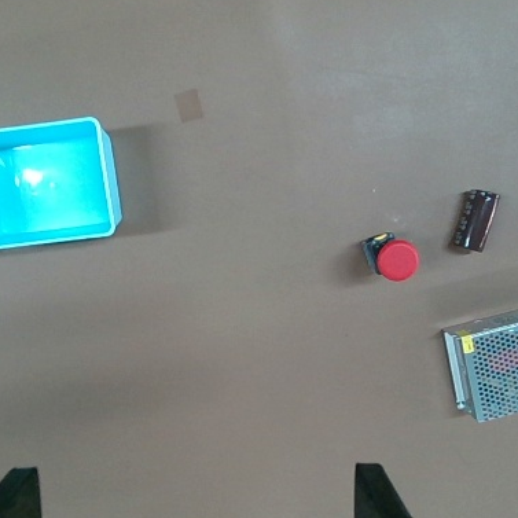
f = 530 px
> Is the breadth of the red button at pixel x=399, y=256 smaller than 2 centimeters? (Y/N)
N
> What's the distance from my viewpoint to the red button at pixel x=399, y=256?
500 millimeters
